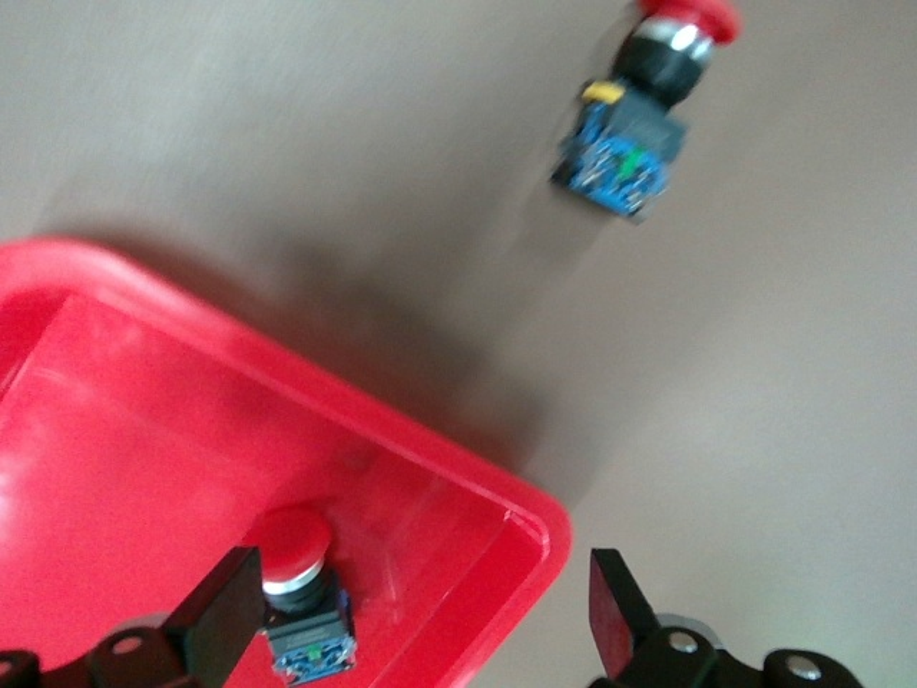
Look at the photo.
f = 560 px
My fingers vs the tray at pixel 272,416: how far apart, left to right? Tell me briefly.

For the tray at pixel 272,416: 0.070 metres left.

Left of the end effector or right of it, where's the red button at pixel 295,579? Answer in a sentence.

It's left for the red button at pixel 295,579.

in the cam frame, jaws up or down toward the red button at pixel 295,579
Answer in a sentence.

It's down.

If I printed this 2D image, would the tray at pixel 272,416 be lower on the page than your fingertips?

No.

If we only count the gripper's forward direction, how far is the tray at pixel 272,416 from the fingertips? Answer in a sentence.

I'd say 0.073 metres.

